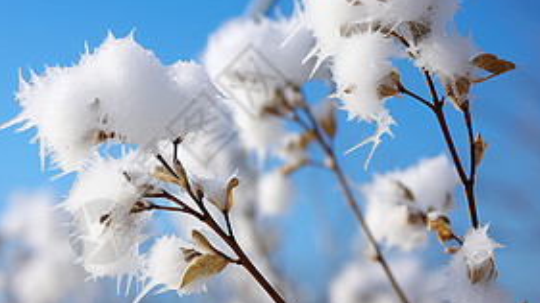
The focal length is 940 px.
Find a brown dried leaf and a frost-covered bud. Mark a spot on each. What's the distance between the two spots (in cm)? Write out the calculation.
Brown dried leaf: pixel (202, 267), depth ≈ 21.0 cm
Frost-covered bud: pixel (108, 102), depth ≈ 19.4 cm
Offset across the image ≈ 4.1 cm
Depth offset = 21.0 - 19.4 = 1.6 cm
Total distance = √(offset across the image² + depth offset²) = √(4.1² + 1.6²) = 4.4 cm
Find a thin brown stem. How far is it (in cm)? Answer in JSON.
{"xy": [369, 236], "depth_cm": 29.2}
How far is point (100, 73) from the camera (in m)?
0.20
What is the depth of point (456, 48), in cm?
20.1
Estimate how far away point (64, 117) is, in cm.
19.3
